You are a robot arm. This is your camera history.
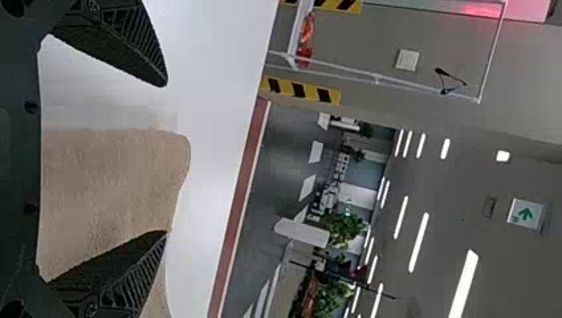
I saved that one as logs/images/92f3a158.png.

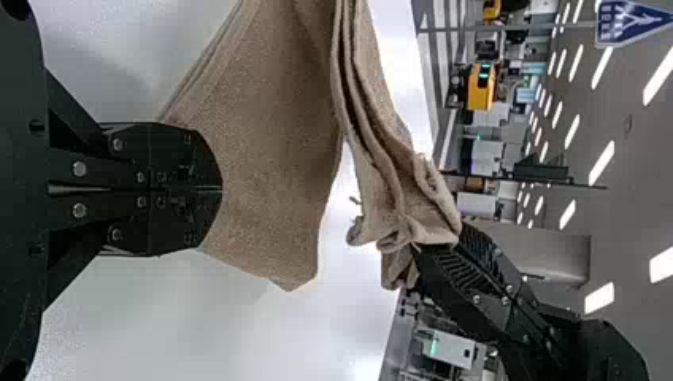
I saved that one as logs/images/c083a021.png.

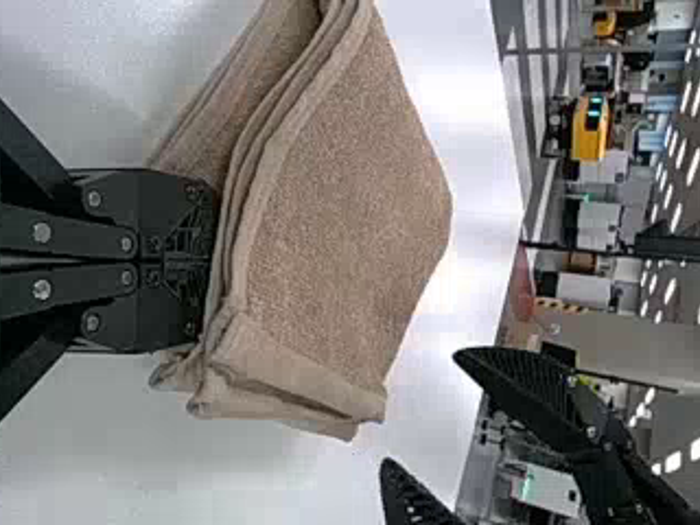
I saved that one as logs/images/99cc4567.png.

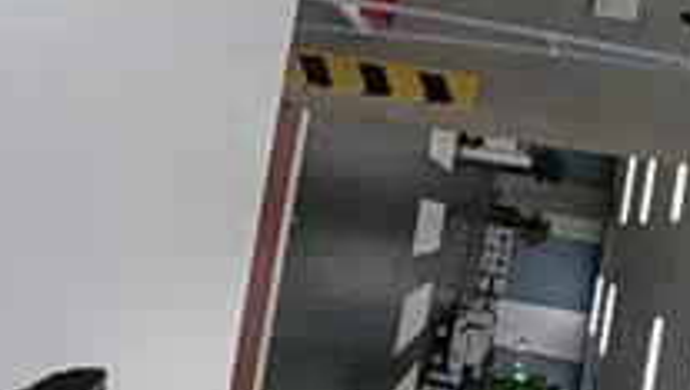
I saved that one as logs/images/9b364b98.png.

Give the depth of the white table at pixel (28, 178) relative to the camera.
around 0.34 m
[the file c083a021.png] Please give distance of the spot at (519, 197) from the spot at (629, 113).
around 2.99 m
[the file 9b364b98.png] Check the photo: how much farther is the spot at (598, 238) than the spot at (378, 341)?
around 7.56 m
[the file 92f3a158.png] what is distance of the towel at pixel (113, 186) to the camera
around 0.25 m
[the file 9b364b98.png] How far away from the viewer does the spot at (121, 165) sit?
around 0.41 m
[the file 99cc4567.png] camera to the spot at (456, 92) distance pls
around 0.47 m
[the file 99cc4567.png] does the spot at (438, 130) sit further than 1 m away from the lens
no
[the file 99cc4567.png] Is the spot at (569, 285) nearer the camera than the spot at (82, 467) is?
no
